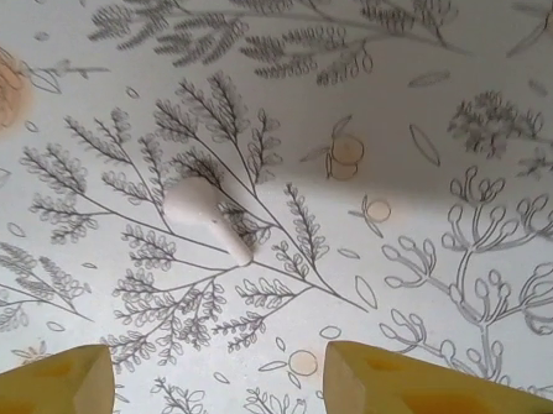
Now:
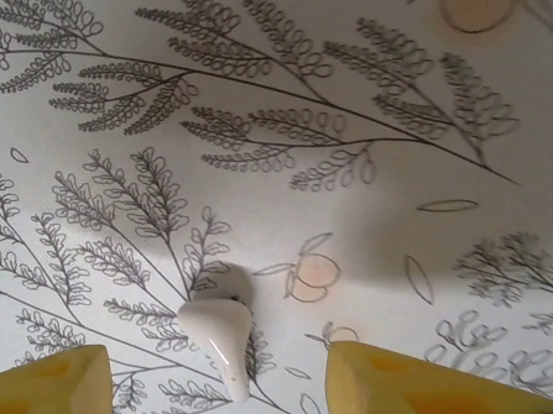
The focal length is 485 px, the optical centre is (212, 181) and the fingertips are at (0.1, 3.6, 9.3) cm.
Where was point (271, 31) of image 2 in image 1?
out of view
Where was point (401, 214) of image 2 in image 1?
[398, 91]
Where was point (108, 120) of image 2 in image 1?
[192, 56]
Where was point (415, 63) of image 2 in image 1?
out of view
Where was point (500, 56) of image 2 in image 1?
out of view
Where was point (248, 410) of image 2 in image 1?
[312, 304]
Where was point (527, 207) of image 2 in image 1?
[485, 70]
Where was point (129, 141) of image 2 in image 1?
[206, 69]
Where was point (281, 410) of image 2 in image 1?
[341, 299]
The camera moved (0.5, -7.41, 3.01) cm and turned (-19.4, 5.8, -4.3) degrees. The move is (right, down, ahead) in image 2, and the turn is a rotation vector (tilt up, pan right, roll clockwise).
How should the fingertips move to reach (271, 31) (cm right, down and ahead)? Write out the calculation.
Match in image 1: out of view, so can't triangulate
Estimated depth: about 8.5 cm
Right of the camera = (x - centre x) * depth / focal length = (271 - 212) * 8.5 / 485 = 1.0 cm
Down from the camera = (y - centre y) * depth / focal length = (31 - 181) * 8.5 / 485 = -2.6 cm
From the fingertips = (right, down, depth) - fingertips = (1.0, -2.6, 8.5) - (0.1, 3.6, 9.3) = (0.9, -6.2, -0.8) cm
Would closing now pinch that exact spot? no
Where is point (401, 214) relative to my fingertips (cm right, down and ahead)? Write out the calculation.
Match in image 1: (398, 91)
Lens distortion: small
Without the rotation = (398, 91) rotated by (19.4, -5.8, 4.3) degrees = (376, -76)
Parallax in y = -76 - 214 = -290 px
Pixels from centre = -76 - 181 = -257 px
Depth = (focal length * move down - pixels from centre * move ahead) / parallax = (485 * (-7.41) - (-257) * 3.01) / (-290) = (-3593.85 - (-773.57)) / (-290) = -2820.28 / (-290) = 9.7 cm
Right of the camera = (x - centre x) * depth / focal length = (401 - 212) * 9.7 / 485 = 3.8 cm
Down from the camera = (y - centre y) * depth / focal length = (214 - 181) * 9.7 / 485 = 0.7 cm
From the fingertips = (right, down, depth) - fingertips = (3.8, 0.7, 9.7) - (0.1, 3.6, 9.3) = (3.7, -2.9, 0.4) cm
Would closing now pinch that exact spot? no
